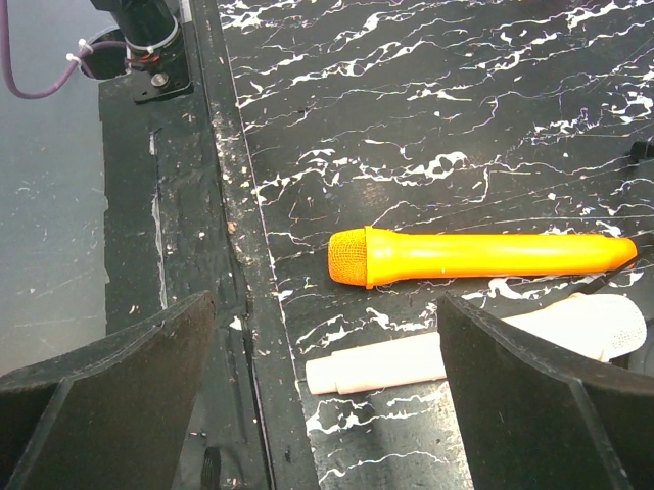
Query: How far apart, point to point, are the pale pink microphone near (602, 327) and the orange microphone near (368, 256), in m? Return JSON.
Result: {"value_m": 0.163}
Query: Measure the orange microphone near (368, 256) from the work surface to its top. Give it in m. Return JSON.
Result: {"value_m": 0.049}
